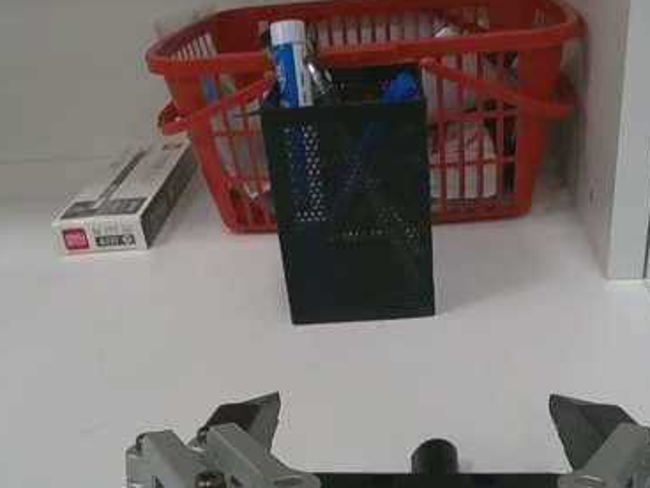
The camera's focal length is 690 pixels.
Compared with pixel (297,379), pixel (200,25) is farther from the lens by 18.2 centimetres.
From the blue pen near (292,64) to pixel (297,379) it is 14.8 centimetres.
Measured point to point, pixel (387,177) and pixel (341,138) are 2.7 centimetres apart.
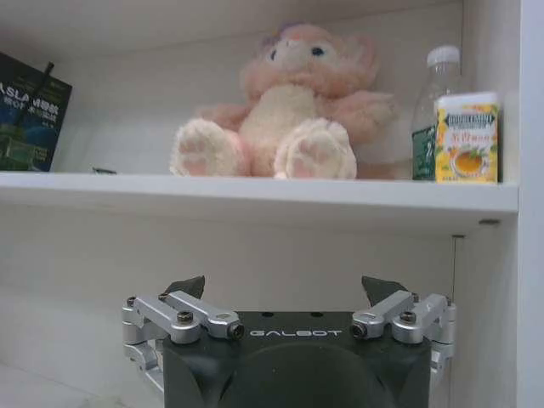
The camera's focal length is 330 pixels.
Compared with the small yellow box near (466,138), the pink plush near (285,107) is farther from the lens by 13.8 centimetres.
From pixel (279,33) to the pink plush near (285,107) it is 14.1 centimetres.
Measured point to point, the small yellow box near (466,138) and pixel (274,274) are 32.5 centimetres apart.
